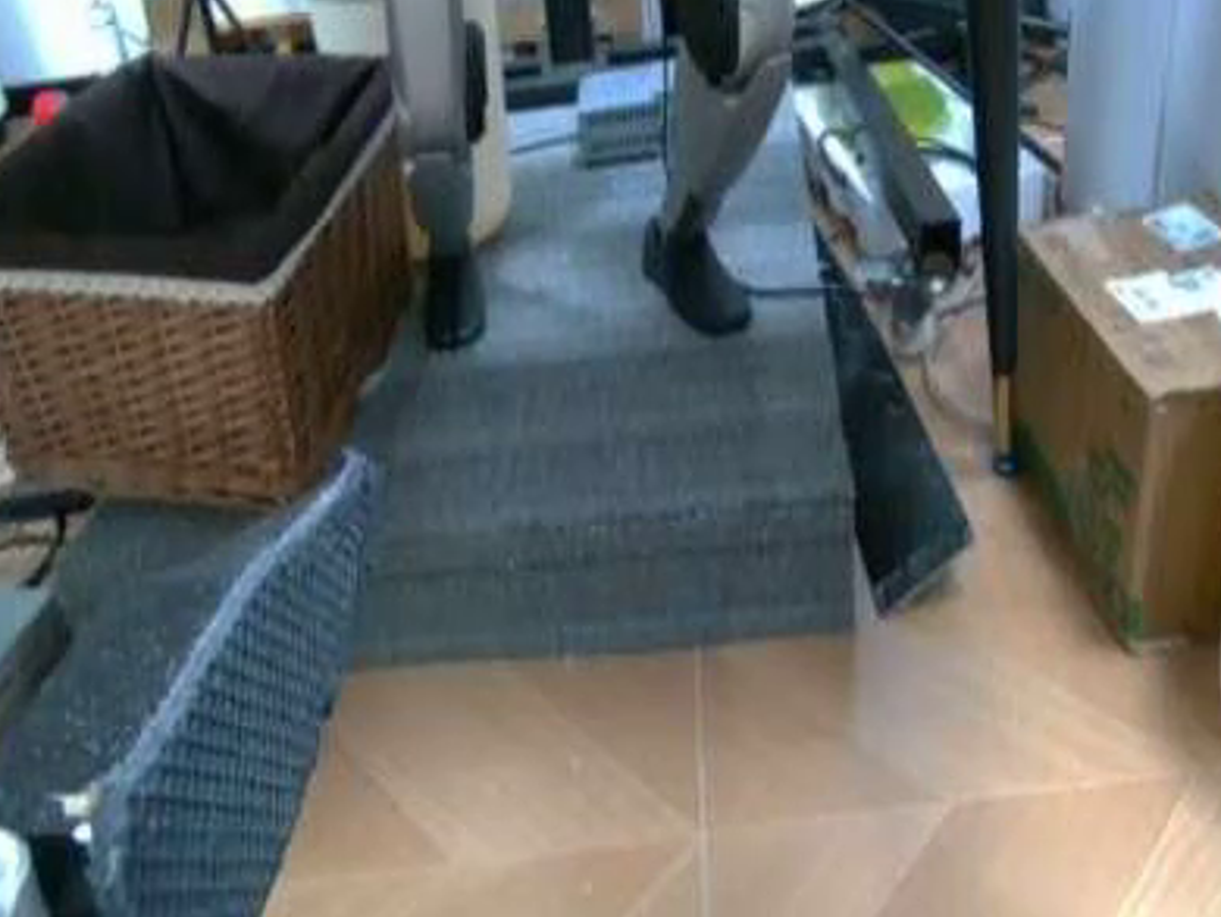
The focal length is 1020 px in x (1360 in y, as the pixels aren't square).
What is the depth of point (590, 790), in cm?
87.7
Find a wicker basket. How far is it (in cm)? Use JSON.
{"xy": [186, 255], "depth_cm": 91.3}
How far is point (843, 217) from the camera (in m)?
1.62
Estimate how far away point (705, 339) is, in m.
1.16
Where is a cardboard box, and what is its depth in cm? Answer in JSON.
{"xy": [1138, 399], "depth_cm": 85.0}
